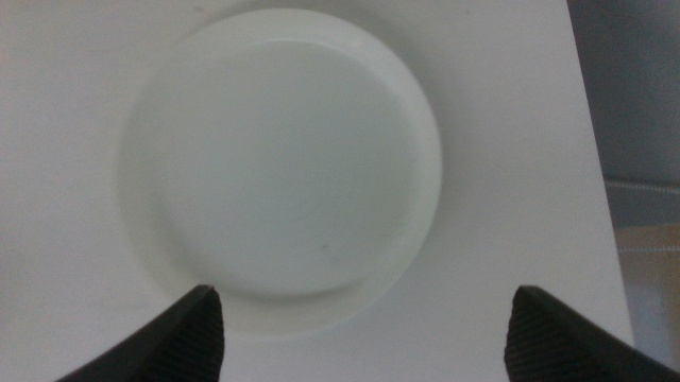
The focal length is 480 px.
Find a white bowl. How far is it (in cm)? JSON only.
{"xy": [279, 174], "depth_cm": 28.8}
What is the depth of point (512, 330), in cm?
11.6
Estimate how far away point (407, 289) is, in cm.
27.7
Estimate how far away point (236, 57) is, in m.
0.301
